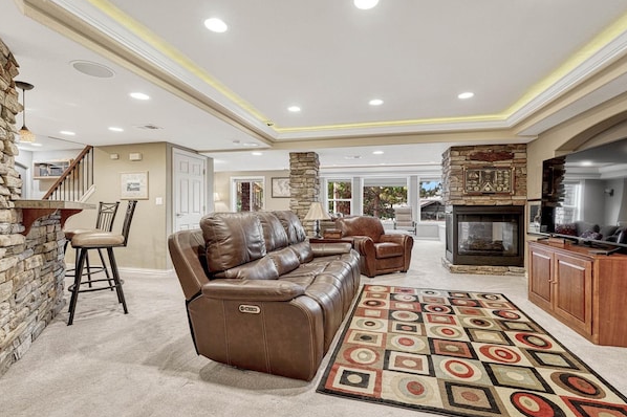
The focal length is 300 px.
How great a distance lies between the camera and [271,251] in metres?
2.87

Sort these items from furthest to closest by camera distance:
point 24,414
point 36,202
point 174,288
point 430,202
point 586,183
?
1. point 430,202
2. point 174,288
3. point 586,183
4. point 36,202
5. point 24,414

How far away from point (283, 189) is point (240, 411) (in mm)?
7891

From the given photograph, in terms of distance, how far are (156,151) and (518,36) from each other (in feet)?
16.5

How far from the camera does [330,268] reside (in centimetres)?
282

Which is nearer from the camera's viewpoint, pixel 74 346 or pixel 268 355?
pixel 268 355

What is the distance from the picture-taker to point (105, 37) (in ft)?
7.00

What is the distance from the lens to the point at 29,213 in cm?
225

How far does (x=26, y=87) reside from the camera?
278 cm

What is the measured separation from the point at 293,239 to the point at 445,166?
360cm

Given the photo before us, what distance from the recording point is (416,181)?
9.48 metres

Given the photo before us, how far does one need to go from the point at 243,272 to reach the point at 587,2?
2882 millimetres

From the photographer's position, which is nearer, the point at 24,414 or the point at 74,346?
the point at 24,414

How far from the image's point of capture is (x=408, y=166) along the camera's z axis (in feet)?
28.8

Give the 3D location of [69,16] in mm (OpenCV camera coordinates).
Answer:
(-1520, -1199, 1896)

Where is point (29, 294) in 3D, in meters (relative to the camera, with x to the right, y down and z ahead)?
(-2.24, 0.69, 2.35)

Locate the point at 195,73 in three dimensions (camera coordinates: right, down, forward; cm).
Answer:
(-119, -136, 305)

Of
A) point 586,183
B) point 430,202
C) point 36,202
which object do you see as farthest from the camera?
point 430,202

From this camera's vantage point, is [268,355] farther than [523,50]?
No

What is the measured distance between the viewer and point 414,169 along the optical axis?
909 centimetres

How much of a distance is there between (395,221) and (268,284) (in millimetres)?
8111

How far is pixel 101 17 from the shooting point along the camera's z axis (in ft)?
6.69

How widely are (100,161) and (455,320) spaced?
603 cm
